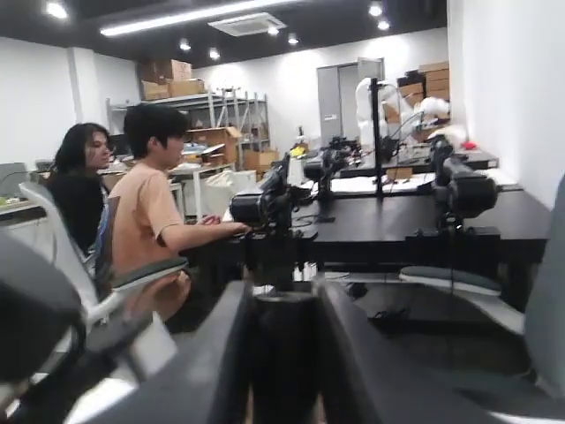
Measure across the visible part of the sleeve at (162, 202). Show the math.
Actual span ≈ 10.6 cm
Endpoints: (144, 210), (173, 199)
Span in pixels = √((173 - 144)² + (210 - 199)²) = 31 px
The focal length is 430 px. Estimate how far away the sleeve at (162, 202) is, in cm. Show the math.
Depth = focal length · actual span / span in pixels = 430 · 10.6 / 31 = 147.0 cm
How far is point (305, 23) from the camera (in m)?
6.970
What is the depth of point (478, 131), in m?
3.352
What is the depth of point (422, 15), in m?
6.681
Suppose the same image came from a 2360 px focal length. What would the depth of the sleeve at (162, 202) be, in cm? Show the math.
Depth = focal length · actual span / span in pixels = 2360 · 10.6 / 31 = 807.0 cm
